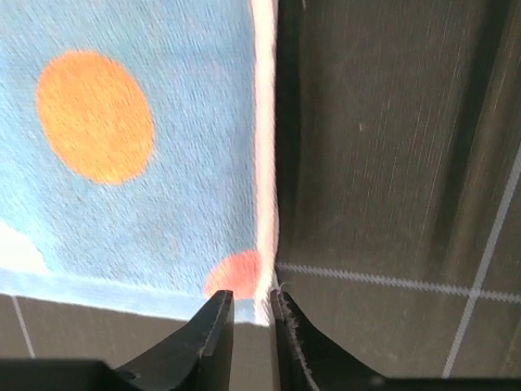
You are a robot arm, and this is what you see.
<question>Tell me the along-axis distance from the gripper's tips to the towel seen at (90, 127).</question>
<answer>I'd say 2.1 in.</answer>
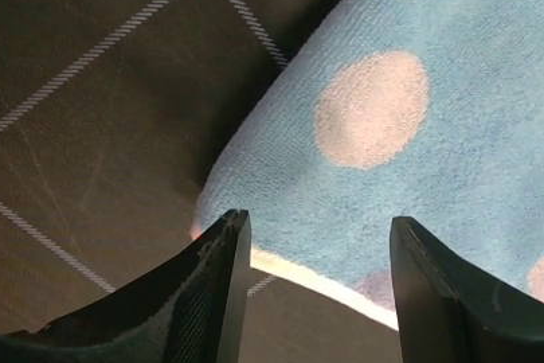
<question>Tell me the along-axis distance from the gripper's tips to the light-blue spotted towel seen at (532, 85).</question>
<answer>I'd say 2.3 in.</answer>
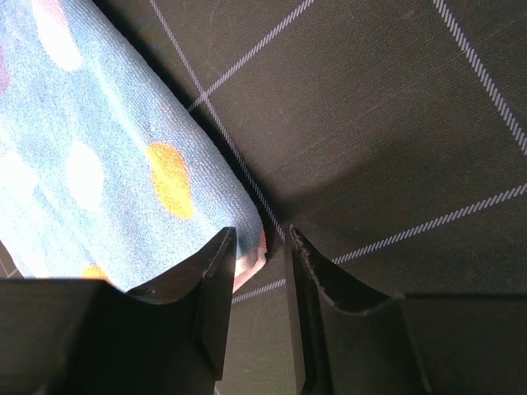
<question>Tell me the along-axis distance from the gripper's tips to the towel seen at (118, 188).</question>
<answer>I'd say 2.2 in.</answer>
